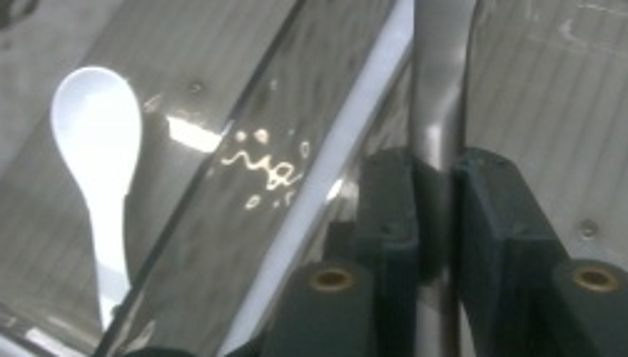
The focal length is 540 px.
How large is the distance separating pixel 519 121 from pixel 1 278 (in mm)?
250

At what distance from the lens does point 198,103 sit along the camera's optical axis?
0.280 metres

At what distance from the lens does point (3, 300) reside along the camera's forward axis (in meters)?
0.269

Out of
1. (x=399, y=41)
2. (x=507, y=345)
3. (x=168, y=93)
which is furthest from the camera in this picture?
(x=168, y=93)

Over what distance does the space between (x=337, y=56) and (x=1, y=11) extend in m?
0.157

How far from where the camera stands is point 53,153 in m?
0.292

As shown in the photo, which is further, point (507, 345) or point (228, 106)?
point (228, 106)

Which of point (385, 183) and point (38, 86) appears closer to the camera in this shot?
point (385, 183)

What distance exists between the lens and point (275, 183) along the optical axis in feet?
0.740

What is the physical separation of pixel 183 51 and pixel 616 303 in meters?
0.270

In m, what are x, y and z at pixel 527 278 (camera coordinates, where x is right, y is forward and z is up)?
(0.028, 0.069, -0.013)

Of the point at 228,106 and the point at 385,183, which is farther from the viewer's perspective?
the point at 228,106

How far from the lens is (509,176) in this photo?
7.9 centimetres

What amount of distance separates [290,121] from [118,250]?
0.096 meters

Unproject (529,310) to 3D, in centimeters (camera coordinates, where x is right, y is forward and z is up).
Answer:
(2.9, 7.0, -1.8)

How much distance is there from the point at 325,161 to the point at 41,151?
150mm

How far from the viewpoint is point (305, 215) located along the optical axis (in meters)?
0.245

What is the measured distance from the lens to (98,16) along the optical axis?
0.308m

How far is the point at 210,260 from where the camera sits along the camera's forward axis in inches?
7.90

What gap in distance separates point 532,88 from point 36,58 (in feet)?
0.799

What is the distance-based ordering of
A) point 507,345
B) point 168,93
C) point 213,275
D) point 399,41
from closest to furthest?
point 507,345 → point 213,275 → point 399,41 → point 168,93

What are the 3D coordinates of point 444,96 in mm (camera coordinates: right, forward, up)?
(20, 80, 12)

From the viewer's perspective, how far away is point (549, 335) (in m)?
0.066
